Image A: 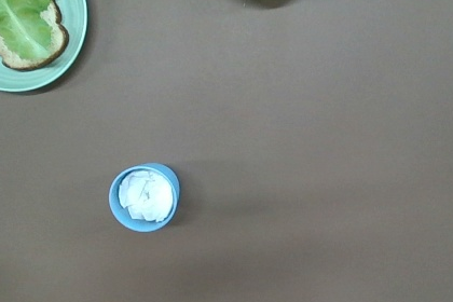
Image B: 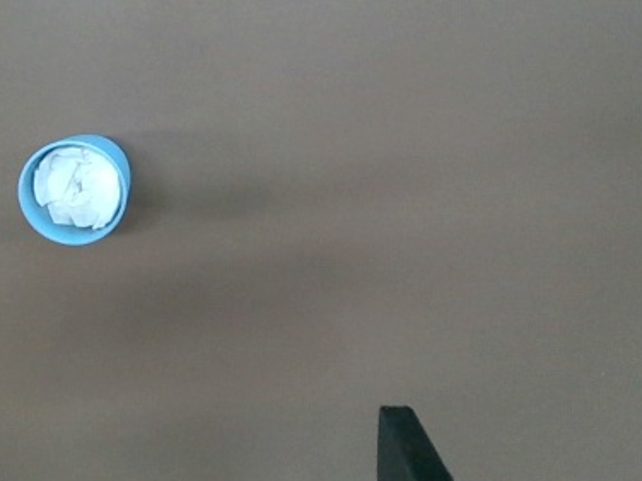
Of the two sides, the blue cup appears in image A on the left.
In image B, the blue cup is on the left.
